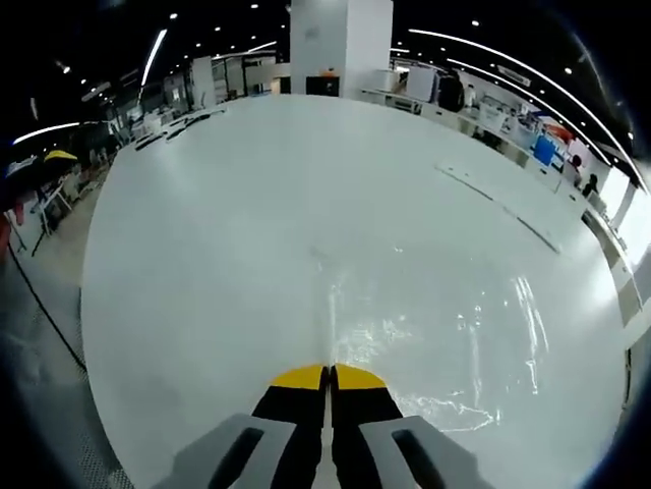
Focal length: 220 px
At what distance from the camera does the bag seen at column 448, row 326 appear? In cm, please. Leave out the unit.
14.5
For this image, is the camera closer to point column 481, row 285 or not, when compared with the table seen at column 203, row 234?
yes
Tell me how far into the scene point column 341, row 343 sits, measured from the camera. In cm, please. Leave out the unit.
13.8
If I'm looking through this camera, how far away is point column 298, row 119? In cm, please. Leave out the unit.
53.4
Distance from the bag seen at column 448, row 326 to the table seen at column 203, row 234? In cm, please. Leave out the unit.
24.7
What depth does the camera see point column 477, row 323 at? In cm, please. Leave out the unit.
14.6
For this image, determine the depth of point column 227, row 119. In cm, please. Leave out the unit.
61.6
